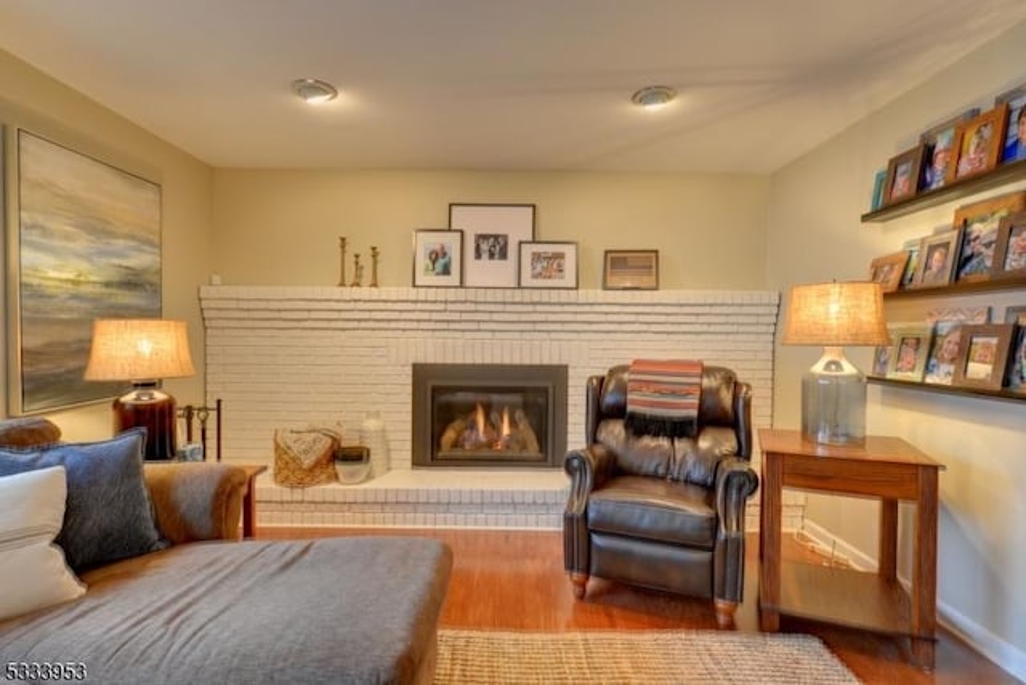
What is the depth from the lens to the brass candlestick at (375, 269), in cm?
342.6
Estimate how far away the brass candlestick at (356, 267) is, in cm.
342.6
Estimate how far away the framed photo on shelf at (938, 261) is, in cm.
203.7
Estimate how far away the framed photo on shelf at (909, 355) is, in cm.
218.2
